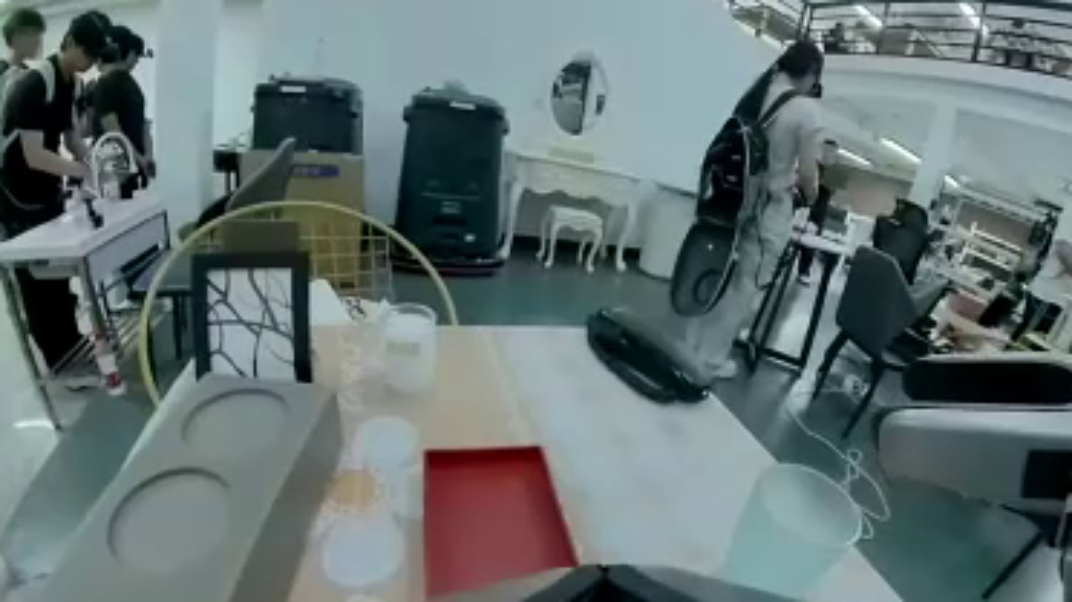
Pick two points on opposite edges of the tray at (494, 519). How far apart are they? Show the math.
Real size ≈ 10.3 cm
Opposite edges: (424, 526), (554, 498)
Size in the image = √((554 − 424)² + (526 − 498)²) = 133 px
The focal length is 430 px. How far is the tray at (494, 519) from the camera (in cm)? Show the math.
Distance = focal length × real size ÷ size in the image = 430 × 10.3 ÷ 133 = 33.3 cm
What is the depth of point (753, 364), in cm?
224.2
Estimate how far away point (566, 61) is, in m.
2.693
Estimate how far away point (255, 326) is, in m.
0.334
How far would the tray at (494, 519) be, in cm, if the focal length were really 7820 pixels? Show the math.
Distance = focal length × real size ÷ size in the image = 7820 × 10.3 ÷ 133 = 605.6 cm
